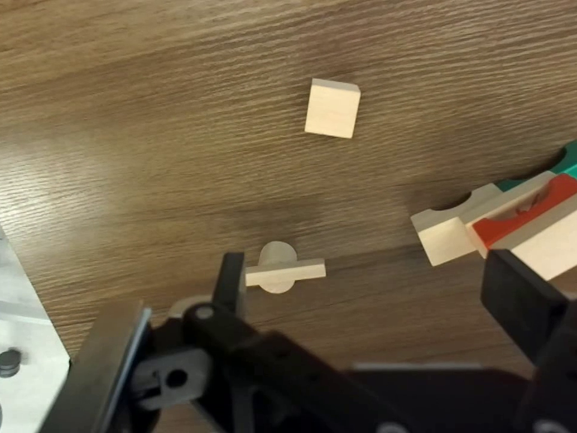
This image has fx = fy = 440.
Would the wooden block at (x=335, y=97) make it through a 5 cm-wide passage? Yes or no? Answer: Yes
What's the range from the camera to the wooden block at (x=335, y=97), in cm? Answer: Roughly 27.4 cm
